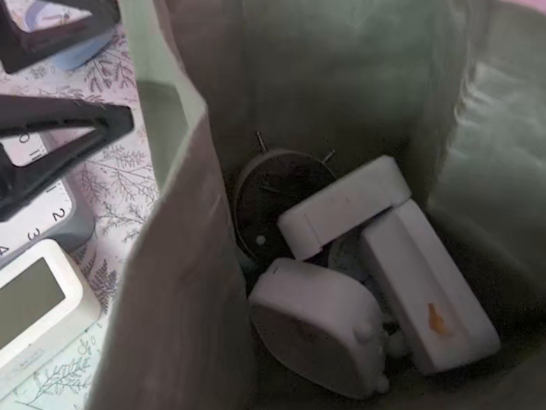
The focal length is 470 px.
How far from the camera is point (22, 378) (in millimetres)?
381

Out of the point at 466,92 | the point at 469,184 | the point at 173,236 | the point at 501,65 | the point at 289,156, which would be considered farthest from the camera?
the point at 289,156

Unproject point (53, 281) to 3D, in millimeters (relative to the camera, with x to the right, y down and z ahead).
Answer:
(-182, 58, 377)

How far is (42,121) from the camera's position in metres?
0.20

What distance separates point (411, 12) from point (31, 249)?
341mm

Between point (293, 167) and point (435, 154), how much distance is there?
110 millimetres

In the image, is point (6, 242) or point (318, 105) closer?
point (318, 105)

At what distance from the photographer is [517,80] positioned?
188 millimetres

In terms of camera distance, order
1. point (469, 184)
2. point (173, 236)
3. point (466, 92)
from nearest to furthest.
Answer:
point (173, 236)
point (466, 92)
point (469, 184)

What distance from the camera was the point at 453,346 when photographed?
0.946ft

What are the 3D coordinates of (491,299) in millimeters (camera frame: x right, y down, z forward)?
(136, 54, 310)

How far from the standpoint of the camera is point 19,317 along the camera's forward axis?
0.36 m

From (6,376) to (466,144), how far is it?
36.3cm

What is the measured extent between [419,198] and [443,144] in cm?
6.8

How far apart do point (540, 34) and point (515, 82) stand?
25 millimetres

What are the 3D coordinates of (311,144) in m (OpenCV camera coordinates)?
(0.030, -0.048, 0.393)

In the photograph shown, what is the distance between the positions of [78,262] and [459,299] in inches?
12.83

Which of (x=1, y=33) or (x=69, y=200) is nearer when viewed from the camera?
(x=1, y=33)

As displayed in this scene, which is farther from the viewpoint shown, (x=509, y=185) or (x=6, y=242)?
(x=6, y=242)

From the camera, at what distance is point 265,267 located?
1.202 feet

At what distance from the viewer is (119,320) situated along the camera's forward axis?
0.13 m

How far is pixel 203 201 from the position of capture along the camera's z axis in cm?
18.2

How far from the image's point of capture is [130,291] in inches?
5.35
